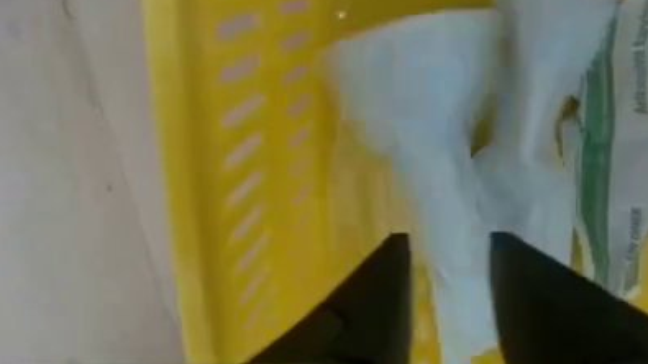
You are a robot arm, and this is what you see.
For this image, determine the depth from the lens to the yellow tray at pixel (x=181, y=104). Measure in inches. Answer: 2.8
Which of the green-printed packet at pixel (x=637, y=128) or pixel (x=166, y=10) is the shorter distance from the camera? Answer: pixel (x=166, y=10)
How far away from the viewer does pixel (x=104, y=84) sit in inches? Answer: 5.3
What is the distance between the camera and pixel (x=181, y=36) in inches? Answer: 2.7
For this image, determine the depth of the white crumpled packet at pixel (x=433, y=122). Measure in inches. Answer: 4.0
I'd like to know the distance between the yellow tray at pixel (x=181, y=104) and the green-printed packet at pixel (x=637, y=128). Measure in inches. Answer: 3.6
